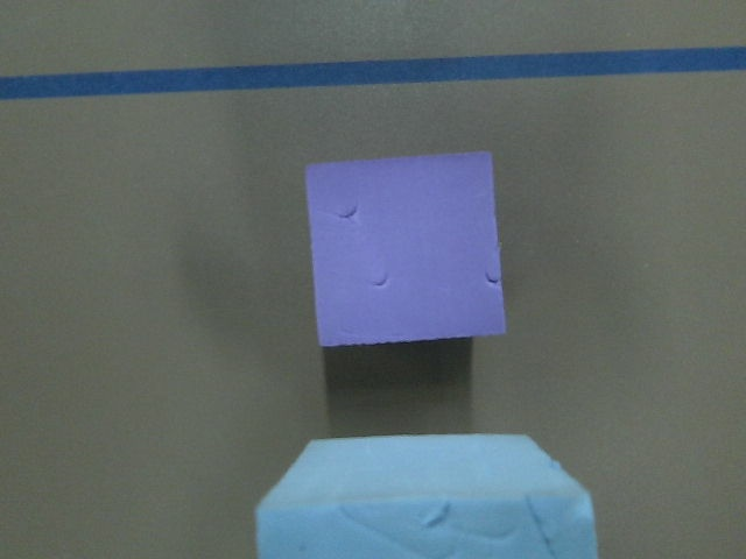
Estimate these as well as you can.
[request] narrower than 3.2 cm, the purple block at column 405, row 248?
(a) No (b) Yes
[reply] a
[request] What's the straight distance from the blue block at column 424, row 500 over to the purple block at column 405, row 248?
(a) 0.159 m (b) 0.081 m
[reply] b
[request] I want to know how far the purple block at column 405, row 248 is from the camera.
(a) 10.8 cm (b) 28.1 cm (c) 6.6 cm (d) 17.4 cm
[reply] d
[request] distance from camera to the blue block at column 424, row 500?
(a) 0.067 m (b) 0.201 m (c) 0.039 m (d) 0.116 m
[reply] d
